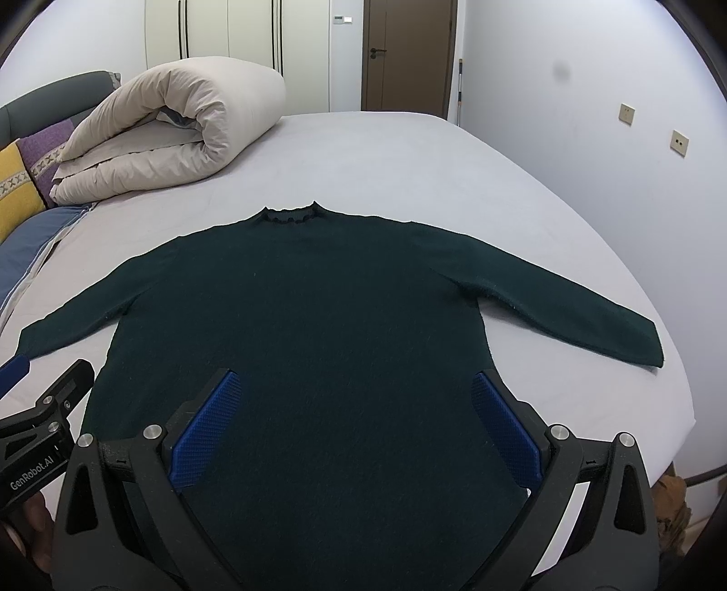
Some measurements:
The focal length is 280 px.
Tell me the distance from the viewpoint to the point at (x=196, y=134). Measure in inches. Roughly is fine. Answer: The point at (x=196, y=134) is at a depth of 24 in.
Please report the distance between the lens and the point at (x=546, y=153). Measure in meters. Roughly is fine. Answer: Relative to the camera, the point at (x=546, y=153) sits at a depth of 1.24 m.
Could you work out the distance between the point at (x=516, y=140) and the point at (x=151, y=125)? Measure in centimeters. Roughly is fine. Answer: The distance from the point at (x=516, y=140) to the point at (x=151, y=125) is 205 cm.
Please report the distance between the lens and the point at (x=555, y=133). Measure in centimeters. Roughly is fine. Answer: In this image, the depth of the point at (x=555, y=133) is roughly 111 cm.
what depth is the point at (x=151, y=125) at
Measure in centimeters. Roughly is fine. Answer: Seen from the camera, the point at (x=151, y=125) lies at a depth of 54 cm.
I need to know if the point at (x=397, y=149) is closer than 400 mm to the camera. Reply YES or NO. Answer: NO.
